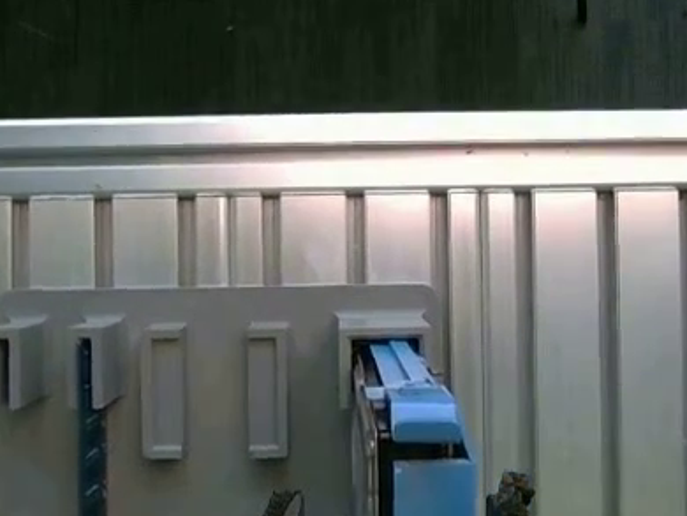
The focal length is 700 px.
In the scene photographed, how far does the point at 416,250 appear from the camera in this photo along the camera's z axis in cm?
33.0

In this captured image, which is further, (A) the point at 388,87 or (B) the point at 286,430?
(A) the point at 388,87

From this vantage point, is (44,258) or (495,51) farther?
(495,51)

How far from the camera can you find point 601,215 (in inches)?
13.08

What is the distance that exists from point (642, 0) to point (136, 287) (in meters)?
1.098

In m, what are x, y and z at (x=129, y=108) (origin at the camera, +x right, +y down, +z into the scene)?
(-0.342, -0.240, 1.108)

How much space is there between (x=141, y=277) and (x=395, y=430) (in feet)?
0.639

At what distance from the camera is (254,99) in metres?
1.110

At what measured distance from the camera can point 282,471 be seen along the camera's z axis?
323mm

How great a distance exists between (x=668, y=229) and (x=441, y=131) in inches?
4.67

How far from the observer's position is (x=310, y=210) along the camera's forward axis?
32.9cm

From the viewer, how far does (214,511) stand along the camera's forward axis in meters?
0.325

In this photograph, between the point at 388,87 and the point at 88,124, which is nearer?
the point at 88,124

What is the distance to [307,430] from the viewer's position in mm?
322

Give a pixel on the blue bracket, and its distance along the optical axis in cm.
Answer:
(427,488), 17.4 cm

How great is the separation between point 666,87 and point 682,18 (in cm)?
12.1

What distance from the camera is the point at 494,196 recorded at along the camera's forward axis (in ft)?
1.081

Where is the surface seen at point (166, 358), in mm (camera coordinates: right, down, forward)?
(-79, 45, 315)
